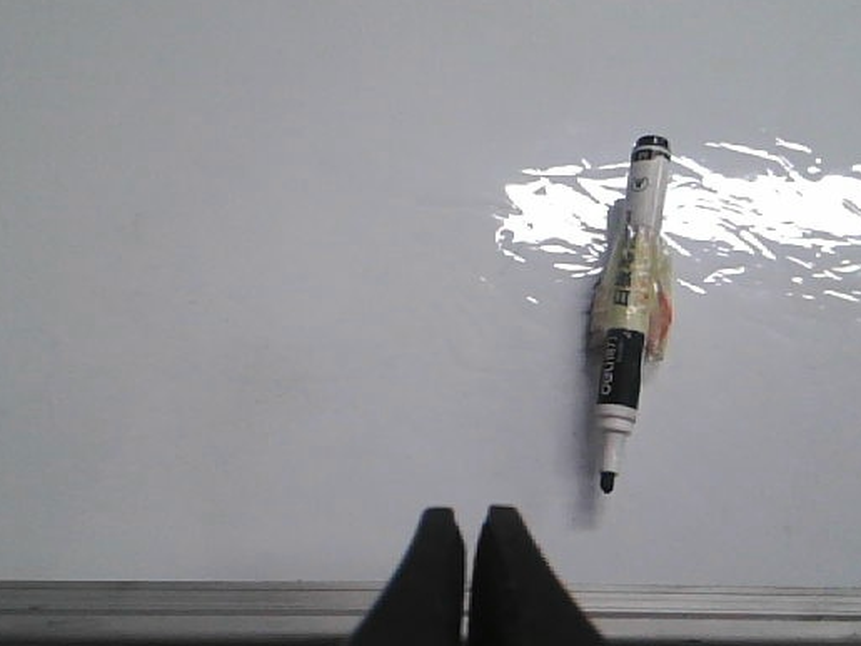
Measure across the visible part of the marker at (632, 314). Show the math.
Real size ≈ 2.8 cm
Edge pixels: (596, 314), (669, 314)
Apparent size = 669 - 596 = 73 px
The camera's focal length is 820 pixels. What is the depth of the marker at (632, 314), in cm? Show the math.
Distance = focal length · real size / apparent size = 820 · 2.8 / 73 = 31.5 cm
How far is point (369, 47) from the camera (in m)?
0.359
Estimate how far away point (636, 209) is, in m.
0.306
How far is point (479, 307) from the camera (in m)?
0.319
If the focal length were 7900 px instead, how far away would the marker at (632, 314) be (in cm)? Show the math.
Distance = focal length · real size / apparent size = 7900 · 2.8 / 73 = 303.0 cm
